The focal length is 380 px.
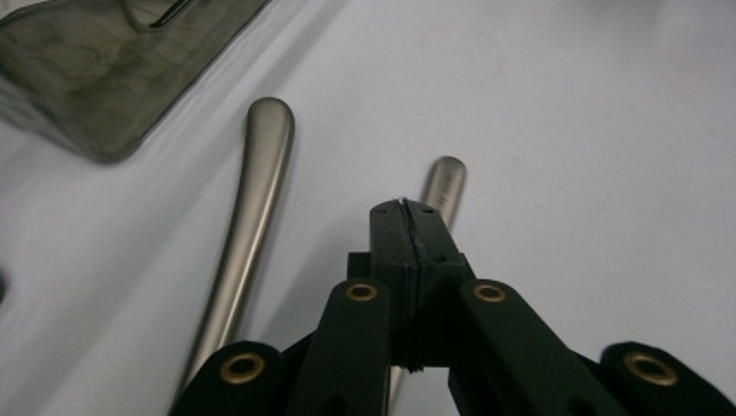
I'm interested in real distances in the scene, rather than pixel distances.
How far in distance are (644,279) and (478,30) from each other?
0.436 feet

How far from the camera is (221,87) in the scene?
0.511ft

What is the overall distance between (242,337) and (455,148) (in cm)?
10.4

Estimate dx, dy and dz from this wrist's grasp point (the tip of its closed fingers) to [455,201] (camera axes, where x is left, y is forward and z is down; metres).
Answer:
(-0.023, 0.027, -0.010)

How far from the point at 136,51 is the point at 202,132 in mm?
34

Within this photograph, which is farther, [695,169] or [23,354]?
[695,169]

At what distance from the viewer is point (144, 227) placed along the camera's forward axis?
12.7 cm

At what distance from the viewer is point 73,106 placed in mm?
110

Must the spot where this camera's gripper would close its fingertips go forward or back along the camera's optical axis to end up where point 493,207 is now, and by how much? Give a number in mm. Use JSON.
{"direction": "forward", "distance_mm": 28}

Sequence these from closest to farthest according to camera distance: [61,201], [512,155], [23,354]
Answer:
1. [23,354]
2. [61,201]
3. [512,155]

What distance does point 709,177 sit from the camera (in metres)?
0.157

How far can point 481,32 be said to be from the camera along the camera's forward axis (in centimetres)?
18.6

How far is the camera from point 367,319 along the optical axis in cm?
6.2

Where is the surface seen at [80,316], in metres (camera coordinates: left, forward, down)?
(0.087, 0.113, 0.033)

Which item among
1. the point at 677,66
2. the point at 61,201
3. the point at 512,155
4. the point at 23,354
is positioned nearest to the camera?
the point at 23,354

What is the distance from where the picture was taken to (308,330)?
11.6 centimetres

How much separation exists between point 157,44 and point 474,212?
126mm

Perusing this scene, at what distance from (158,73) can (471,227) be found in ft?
0.410

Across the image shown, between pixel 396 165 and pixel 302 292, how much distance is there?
5.9cm

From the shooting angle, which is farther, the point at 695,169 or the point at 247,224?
the point at 695,169

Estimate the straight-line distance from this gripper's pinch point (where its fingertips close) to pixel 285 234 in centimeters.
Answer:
4.1

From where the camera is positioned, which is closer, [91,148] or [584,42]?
[91,148]

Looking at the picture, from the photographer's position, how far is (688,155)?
16.2 centimetres

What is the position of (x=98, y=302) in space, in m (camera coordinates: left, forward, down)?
(0.083, 0.115, 0.029)

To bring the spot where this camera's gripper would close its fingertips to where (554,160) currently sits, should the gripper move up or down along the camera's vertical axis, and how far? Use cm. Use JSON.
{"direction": "up", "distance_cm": 2.7}

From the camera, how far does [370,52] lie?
0.172 m

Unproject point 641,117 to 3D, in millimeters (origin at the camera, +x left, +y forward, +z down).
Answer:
(-124, 169, -41)
